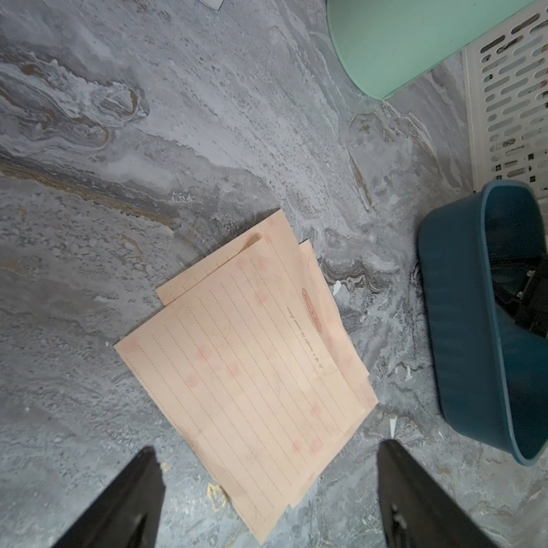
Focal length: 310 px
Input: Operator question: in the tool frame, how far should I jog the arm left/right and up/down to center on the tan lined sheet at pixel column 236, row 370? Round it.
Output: Left 2 cm / down 4 cm
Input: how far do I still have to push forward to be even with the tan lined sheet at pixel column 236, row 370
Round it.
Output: Roughly 8 cm
